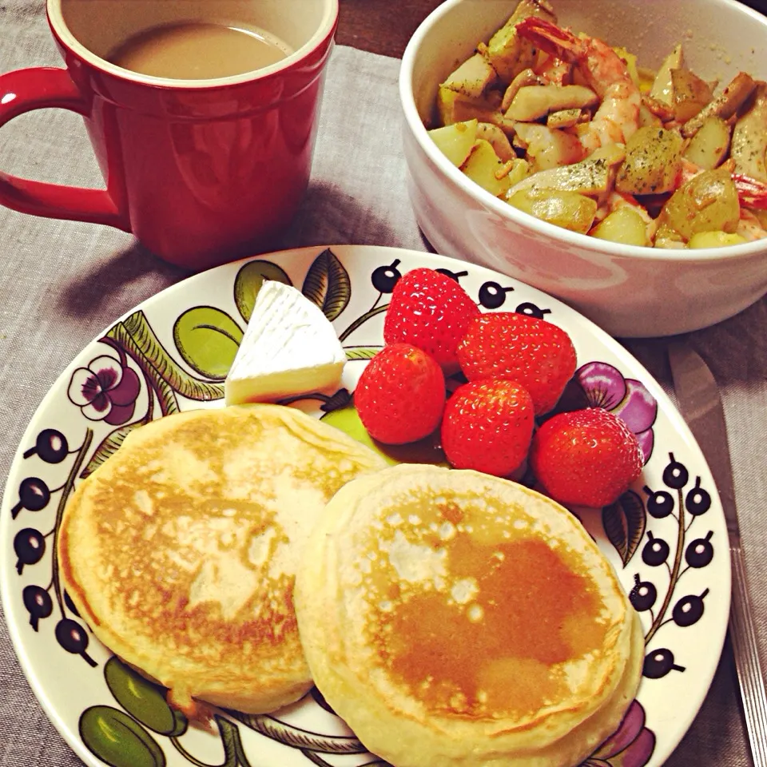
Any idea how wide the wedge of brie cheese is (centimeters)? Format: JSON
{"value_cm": 3}

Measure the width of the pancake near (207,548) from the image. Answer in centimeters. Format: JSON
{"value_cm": 8}

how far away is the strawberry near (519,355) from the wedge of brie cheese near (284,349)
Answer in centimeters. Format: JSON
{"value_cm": 7}

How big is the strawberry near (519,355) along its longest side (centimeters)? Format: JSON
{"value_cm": 3}

